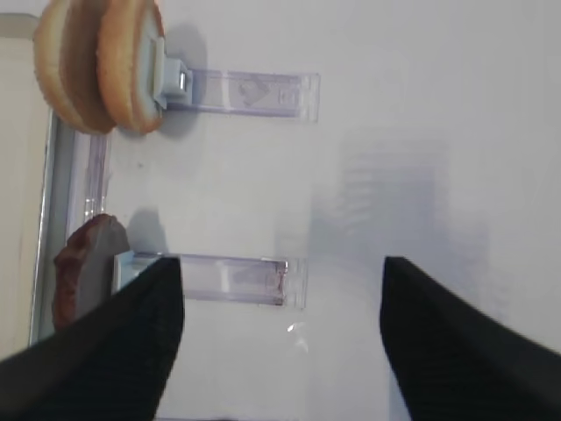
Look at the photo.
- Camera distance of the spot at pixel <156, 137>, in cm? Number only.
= 34
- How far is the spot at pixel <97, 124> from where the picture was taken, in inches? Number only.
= 11
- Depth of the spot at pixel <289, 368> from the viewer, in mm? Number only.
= 342
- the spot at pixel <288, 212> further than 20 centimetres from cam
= yep
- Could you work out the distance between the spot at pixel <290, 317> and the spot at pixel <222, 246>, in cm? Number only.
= 8
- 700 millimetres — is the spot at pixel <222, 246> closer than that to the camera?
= yep
